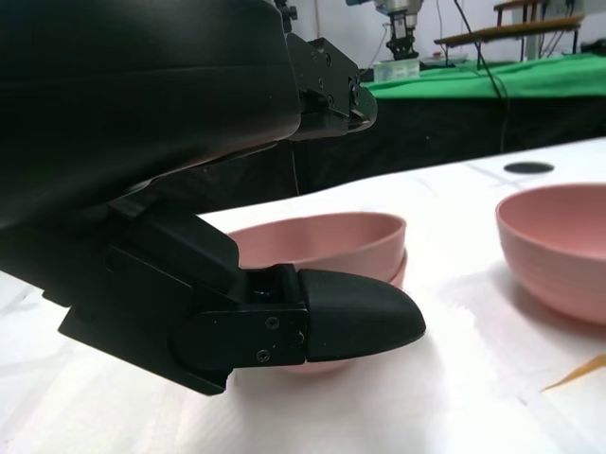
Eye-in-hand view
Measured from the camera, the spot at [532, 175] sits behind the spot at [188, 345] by 38.4 centimetres.
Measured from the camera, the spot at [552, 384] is 18.4 centimetres away.
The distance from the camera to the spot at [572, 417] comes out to 16.6 centimetres.
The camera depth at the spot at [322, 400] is 19.4 centimetres.
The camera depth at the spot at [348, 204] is 46.7 centimetres.
